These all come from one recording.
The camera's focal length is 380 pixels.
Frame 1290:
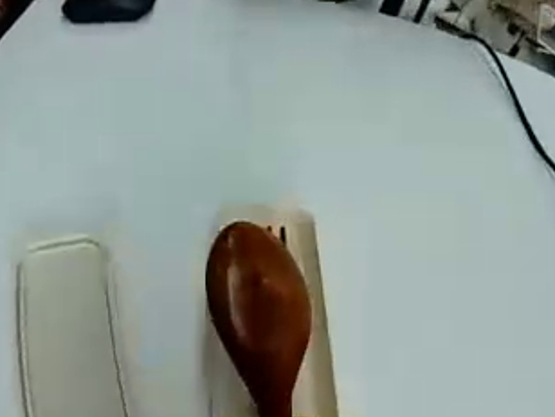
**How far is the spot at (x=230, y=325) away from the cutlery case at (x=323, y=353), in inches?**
2.5 inches

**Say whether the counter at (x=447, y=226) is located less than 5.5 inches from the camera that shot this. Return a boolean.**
false

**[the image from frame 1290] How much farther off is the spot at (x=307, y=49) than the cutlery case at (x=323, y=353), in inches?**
6.8 inches

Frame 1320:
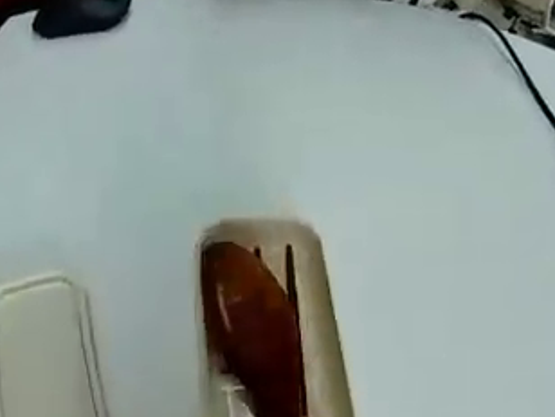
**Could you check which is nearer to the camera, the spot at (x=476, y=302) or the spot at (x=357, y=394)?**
the spot at (x=357, y=394)

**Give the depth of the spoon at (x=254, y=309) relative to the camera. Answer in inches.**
5.0 inches

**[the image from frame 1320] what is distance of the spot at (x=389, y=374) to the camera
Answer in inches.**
5.9 inches

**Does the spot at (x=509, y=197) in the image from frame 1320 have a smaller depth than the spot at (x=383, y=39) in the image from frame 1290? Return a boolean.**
true

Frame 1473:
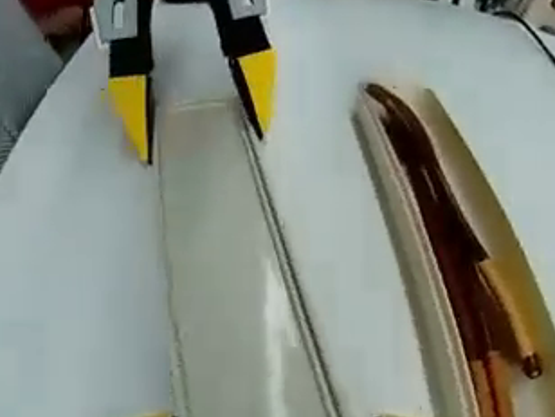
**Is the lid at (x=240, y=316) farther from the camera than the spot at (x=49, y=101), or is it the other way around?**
the spot at (x=49, y=101)

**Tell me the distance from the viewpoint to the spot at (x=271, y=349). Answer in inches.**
5.4 inches

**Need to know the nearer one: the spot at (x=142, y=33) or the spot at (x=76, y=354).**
the spot at (x=76, y=354)

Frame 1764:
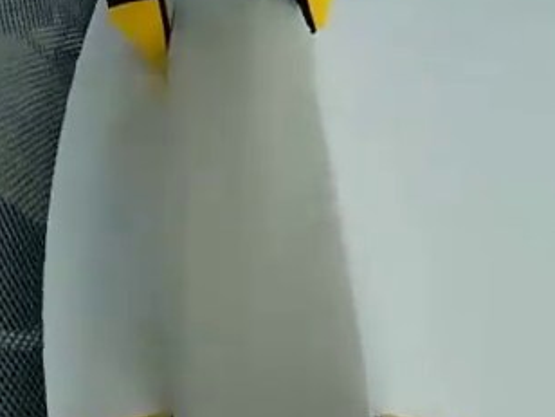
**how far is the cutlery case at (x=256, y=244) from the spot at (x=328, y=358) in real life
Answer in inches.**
1.5 inches

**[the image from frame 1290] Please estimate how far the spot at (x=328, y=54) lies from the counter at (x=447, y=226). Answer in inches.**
7.7 inches

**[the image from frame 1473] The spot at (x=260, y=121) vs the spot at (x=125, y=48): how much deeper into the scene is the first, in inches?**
1.2 inches

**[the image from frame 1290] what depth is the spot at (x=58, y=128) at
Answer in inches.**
9.1 inches

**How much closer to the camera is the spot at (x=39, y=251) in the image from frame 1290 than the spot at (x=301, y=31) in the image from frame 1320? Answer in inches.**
5.4 inches

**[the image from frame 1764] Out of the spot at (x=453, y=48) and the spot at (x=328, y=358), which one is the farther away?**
the spot at (x=453, y=48)

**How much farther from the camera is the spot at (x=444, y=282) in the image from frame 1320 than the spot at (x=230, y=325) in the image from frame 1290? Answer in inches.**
2.3 inches

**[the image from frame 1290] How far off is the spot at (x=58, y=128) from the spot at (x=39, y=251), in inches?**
3.8 inches

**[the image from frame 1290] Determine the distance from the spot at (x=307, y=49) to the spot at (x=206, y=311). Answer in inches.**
10.3 inches

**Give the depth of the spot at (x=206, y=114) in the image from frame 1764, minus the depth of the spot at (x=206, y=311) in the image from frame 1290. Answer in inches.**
-2.0 inches

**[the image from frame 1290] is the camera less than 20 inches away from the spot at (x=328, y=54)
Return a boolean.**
true

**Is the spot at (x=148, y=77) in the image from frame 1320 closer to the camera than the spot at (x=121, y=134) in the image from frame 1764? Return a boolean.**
false

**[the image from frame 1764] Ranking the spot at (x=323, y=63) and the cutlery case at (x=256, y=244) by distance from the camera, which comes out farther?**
the spot at (x=323, y=63)

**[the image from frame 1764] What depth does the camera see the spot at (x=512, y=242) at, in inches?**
5.8 inches

